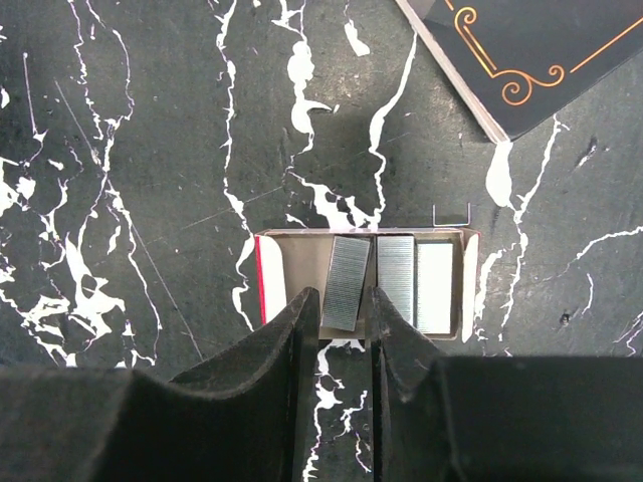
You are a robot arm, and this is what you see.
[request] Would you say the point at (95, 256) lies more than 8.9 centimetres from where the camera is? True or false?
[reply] true
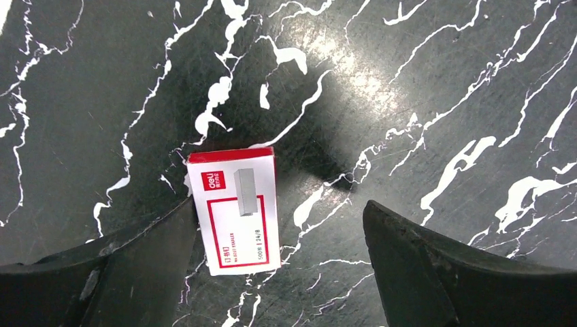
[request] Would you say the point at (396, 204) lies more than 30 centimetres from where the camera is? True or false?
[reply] false
